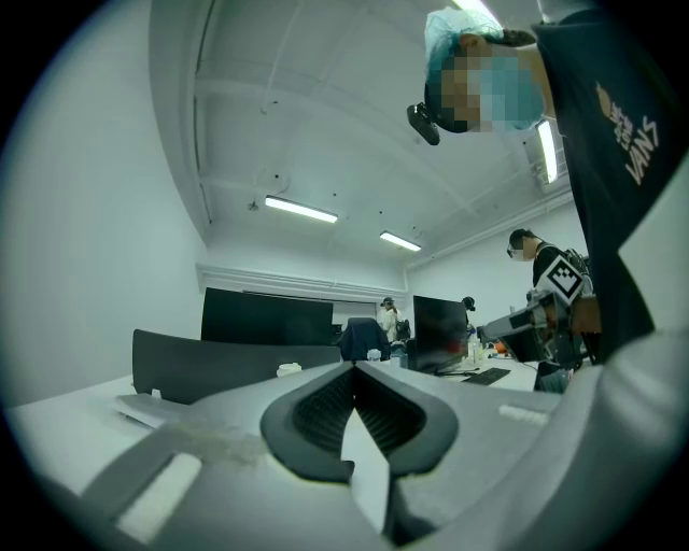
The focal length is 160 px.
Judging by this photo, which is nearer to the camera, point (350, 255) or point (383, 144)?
point (383, 144)

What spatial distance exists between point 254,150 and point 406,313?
4.95m

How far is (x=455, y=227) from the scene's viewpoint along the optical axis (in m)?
3.46

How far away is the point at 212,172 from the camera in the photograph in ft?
6.63

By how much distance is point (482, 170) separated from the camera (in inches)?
79.45

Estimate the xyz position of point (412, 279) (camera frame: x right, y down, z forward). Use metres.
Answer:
(1.803, -0.020, 4.484)

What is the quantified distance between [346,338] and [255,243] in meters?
3.03

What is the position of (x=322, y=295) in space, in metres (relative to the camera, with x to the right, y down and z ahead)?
(-0.634, 0.359, 3.707)

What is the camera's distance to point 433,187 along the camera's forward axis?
2.60 metres

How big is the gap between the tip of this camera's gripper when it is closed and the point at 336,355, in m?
0.59

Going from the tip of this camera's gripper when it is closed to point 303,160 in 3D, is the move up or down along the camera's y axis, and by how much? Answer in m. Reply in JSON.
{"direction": "up", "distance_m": 1.933}

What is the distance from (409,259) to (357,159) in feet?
10.68

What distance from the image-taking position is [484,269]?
2774 mm

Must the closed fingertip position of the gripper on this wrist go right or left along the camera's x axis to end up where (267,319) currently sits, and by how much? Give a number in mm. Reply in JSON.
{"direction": "left", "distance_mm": 381}

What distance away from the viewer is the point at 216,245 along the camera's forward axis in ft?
9.33

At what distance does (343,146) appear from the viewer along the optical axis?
200.0cm

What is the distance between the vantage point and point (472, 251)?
3090 millimetres

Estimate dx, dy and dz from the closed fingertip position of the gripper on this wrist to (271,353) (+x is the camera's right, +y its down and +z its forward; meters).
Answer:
(-0.291, 0.214, 0.418)

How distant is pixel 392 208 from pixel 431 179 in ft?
3.18

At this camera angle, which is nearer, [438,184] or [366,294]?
[438,184]

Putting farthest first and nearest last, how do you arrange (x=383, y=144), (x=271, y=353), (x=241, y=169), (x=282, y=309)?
(x=241, y=169)
(x=383, y=144)
(x=282, y=309)
(x=271, y=353)

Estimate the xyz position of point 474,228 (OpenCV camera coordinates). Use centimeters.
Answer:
(277.5, -115.0, 302.9)

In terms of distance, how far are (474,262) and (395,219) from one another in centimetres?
197.4

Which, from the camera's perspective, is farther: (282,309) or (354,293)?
(354,293)

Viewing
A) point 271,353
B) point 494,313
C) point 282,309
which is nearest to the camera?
point 271,353

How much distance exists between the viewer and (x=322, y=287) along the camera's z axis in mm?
3568

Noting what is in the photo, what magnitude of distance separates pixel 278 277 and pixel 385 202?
2.62 meters
